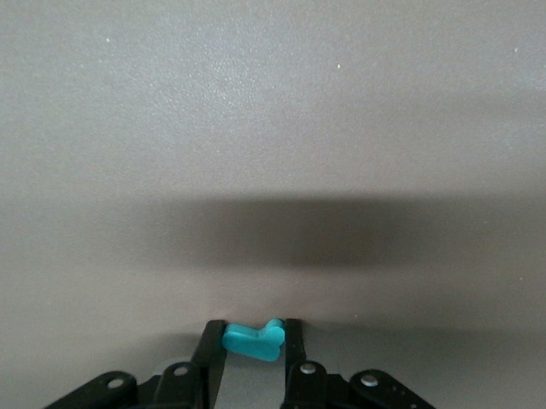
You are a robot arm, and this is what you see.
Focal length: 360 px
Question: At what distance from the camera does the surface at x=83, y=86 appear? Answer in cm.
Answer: It's about 14.2 centimeters away.

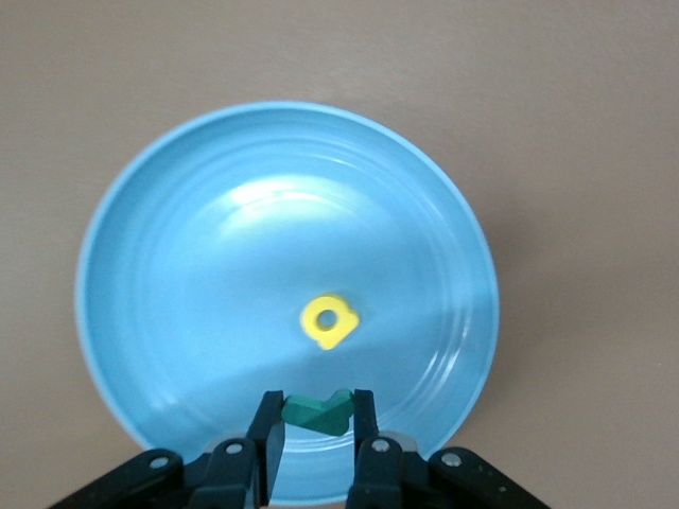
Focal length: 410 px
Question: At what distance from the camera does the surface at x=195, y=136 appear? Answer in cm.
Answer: It's about 18.4 centimeters away.

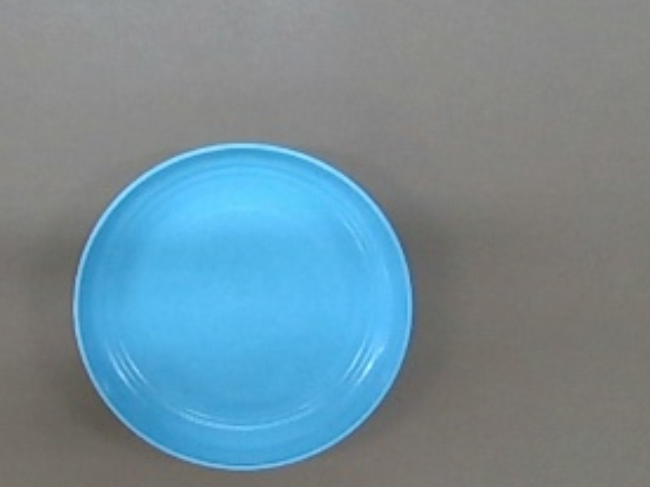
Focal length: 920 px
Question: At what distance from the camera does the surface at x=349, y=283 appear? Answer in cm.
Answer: It's about 55.2 centimeters away.

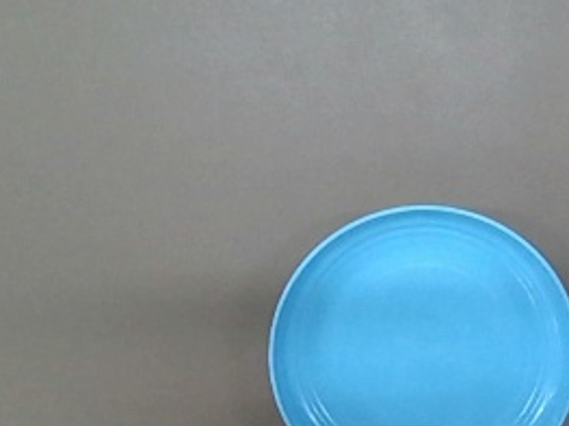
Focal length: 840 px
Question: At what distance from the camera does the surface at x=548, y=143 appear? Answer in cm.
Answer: It's about 52.1 centimeters away.

